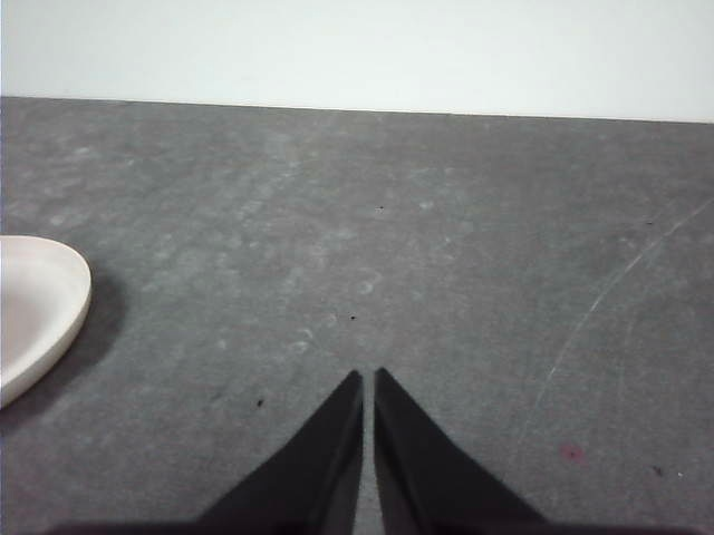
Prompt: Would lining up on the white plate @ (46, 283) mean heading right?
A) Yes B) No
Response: B) No

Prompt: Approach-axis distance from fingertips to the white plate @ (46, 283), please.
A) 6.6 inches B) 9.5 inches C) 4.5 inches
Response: B) 9.5 inches

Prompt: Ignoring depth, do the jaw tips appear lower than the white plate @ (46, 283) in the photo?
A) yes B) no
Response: A) yes

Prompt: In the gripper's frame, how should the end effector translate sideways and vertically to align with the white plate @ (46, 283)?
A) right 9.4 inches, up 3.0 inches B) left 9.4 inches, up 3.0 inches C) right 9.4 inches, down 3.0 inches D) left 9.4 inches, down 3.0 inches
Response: D) left 9.4 inches, down 3.0 inches

